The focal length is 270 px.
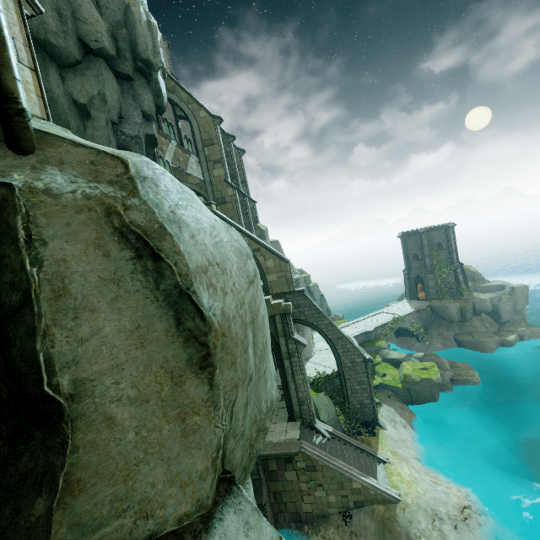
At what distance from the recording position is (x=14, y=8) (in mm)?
7137

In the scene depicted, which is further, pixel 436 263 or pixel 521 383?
pixel 436 263

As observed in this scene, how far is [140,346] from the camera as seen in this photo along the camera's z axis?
3.85 feet

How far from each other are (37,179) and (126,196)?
0.33m

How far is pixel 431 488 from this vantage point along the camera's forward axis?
624 inches

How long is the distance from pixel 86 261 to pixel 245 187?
33561 millimetres

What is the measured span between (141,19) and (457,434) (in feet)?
122

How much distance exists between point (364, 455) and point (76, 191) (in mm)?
20960

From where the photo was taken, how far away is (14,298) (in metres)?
0.99

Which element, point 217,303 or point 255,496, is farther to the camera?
point 255,496

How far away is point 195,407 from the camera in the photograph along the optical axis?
1267mm

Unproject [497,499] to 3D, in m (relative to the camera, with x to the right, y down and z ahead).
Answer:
(12.90, 12.99, 15.31)

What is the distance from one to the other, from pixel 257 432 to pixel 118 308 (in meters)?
1.41

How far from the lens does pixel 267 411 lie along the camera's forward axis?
2.13 m

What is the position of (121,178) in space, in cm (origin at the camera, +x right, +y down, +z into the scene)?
(-74, -46, 134)

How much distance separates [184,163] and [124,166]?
3013 cm

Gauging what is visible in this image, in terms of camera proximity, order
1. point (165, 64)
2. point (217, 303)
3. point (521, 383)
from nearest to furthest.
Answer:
point (217, 303)
point (521, 383)
point (165, 64)

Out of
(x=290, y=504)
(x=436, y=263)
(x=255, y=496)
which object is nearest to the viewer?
(x=255, y=496)

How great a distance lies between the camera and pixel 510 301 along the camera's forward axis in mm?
34281

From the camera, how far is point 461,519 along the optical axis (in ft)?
46.3

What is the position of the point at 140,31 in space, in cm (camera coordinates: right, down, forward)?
(-817, -1504, 1703)

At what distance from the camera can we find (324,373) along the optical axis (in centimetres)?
2216

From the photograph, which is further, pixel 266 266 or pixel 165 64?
pixel 165 64
